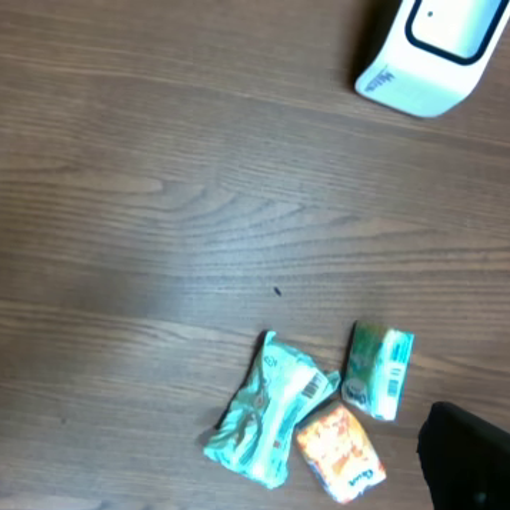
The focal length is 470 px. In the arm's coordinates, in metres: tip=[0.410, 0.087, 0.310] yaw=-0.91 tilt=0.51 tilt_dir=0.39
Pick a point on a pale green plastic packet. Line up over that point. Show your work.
Pale green plastic packet: at (286, 387)
Going straight down, the gripper lands at: (138, 306)
Error right in the picture ≈ 0.124 m
Error up in the picture ≈ -0.066 m
Picture right, in the arm's axes = (cos(yaw), sin(yaw)) = (cos(-0.91), sin(-0.91)) = (0.614, -0.790)
Picture up, in the arm's axes = (-sin(yaw), cos(yaw)) = (0.790, 0.614)
Move = error right · picture right + error up · picture up = 0.124 · (0.614, -0.790) + (-0.066) · (0.790, 0.614) = (0.024, -0.138) m
New position = tip + move = (0.410, 0.087) + (0.024, -0.138) = (0.434, -0.051) m
Distance to move = √(0.024² + (-0.138)²) = 0.140 m
Lined up before moving (within 0.02 m)? 0.140 ≥ 0.02, so no
